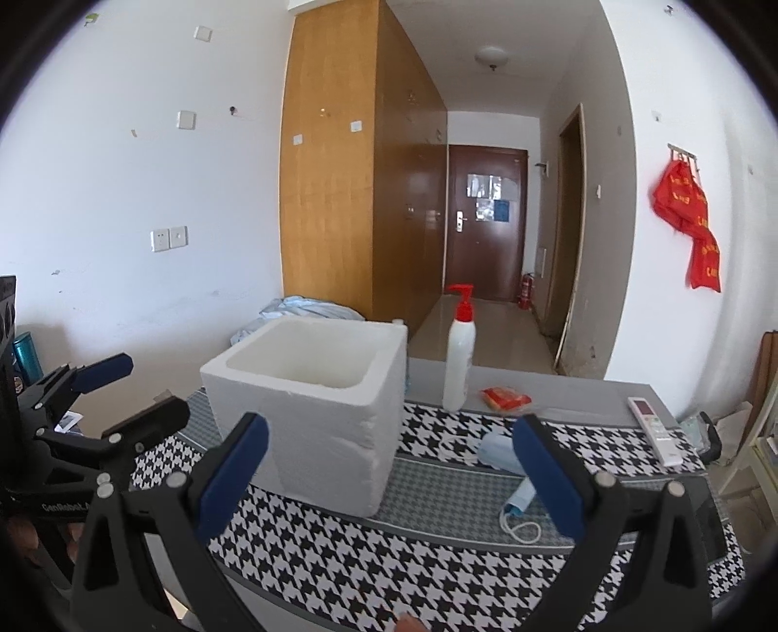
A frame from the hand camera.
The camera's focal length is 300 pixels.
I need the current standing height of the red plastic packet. It's 1.0 inches tall.
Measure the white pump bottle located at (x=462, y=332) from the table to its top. It stands 7.2 inches high.
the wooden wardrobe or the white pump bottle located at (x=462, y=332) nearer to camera The nearer one is the white pump bottle.
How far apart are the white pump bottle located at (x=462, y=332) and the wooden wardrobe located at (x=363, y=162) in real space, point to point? Just about 49.4 inches.
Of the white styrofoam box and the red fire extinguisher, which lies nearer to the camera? The white styrofoam box is in front.
